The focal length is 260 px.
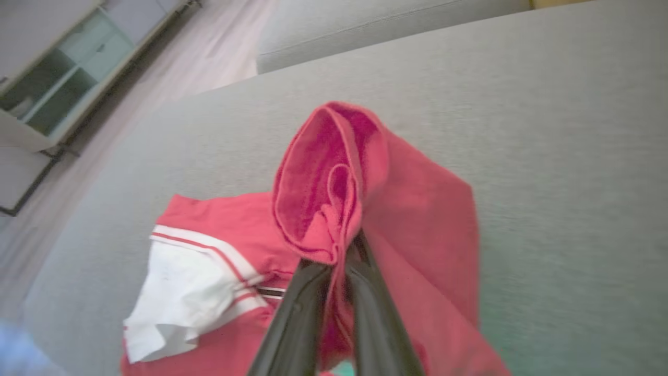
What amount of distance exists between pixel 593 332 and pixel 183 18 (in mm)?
3626

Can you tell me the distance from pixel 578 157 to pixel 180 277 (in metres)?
0.33

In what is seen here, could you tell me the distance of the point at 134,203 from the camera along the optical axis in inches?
14.39

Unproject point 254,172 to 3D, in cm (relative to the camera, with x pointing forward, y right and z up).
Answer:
(28.9, -9.0, 4.1)

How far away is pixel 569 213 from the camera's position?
0.526 feet

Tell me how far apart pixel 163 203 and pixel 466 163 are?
1.163 feet

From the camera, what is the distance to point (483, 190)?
0.19 m

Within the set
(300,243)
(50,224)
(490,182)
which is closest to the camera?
(300,243)

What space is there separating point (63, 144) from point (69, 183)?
38.1cm

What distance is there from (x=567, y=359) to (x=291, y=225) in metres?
0.17

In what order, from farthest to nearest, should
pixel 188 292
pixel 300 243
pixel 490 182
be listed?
pixel 188 292 > pixel 490 182 > pixel 300 243

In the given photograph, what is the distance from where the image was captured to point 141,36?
2.02 meters

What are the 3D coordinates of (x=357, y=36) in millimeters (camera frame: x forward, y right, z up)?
(490, 45, 331)

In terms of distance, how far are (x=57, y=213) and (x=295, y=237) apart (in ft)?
6.66

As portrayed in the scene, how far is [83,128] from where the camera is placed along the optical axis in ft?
6.27

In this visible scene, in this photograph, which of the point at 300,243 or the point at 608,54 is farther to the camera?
the point at 608,54

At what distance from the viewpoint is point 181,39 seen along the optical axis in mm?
2188

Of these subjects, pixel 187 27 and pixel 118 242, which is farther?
pixel 187 27

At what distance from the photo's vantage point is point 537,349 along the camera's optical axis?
0.14 metres

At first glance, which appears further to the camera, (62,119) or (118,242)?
(62,119)

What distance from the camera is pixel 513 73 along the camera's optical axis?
9.02 inches

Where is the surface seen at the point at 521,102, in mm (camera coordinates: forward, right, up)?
(210, 156, 89)

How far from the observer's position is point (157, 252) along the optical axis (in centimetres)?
26.2
